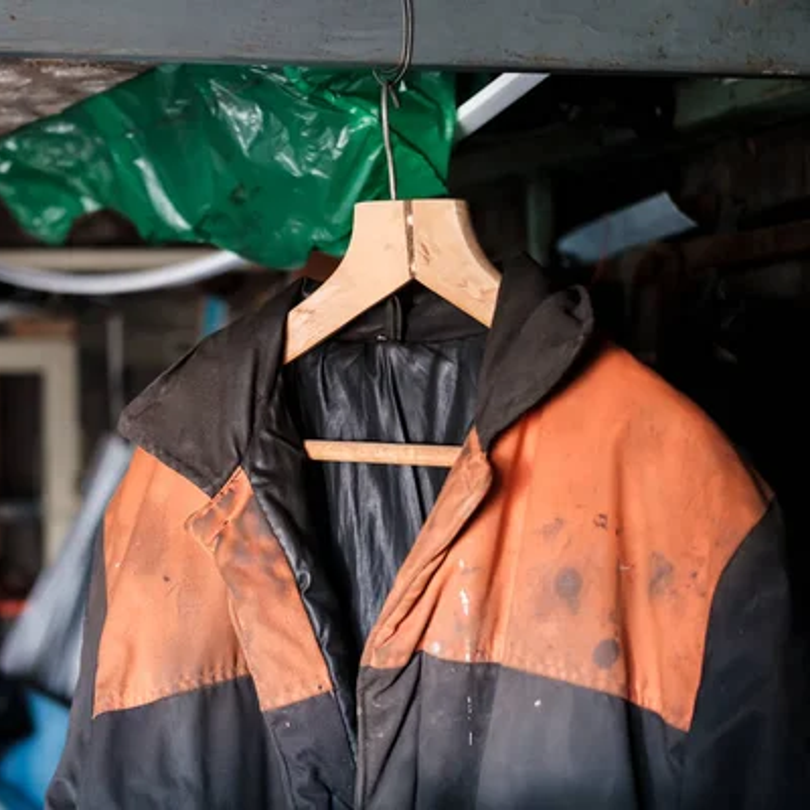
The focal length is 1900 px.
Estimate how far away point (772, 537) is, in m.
1.250
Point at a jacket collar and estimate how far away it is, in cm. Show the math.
Location: (254, 351)
Opposite edges: (120, 420), (590, 327)
Apparent span = sqrt((590 - 120)**2 + (420 - 327)**2) = 479 px
Real span ~ 35.8 cm
Distance = focal length * real span / apparent span = 1900 * 35.8 / 479 = 142.0 cm
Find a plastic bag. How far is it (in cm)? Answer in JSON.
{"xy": [225, 158], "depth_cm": 170.2}
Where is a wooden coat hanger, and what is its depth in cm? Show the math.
Location: (377, 278)
Opposite edges: (337, 460), (430, 201)
Apparent span = sqrt((430 - 337)**2 + (460 - 201)**2) = 275 px
Real span ~ 20.2 cm
Distance = focal length * real span / apparent span = 1900 * 20.2 / 275 = 139.6 cm
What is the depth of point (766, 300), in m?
1.649
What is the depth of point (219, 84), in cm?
160.6
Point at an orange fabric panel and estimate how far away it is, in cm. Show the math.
Location: (588, 547)
Opposite edges: (369, 665), (721, 438)
Apparent span = sqrt((721 - 369)**2 + (665 - 438)**2) = 419 px
Real span ~ 28.7 cm
Distance = focal length * real span / apparent span = 1900 * 28.7 / 419 = 130.1 cm
